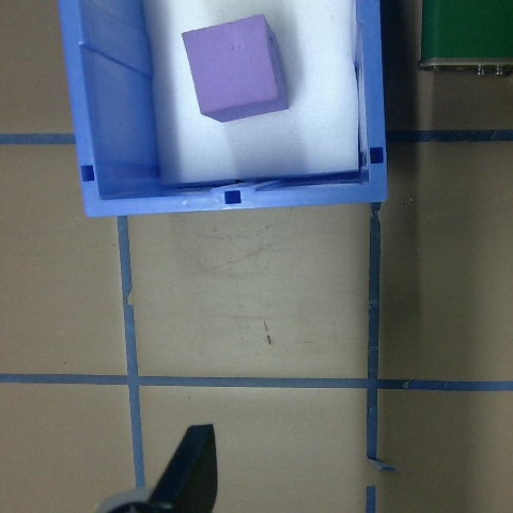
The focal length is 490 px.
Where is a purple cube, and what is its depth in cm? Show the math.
Location: (236, 65)
Edges: (225, 23), (248, 116)
Size in the image = sqrt((248 - 225)^2 + (116 - 23)^2) = 96 px
Actual size: about 6.9 cm
Depth = focal length * actual size / size in the image = 490 * 6.9 / 96 = 35.2 cm
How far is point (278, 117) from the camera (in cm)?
41.1
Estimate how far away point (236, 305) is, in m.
0.481
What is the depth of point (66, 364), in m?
0.503
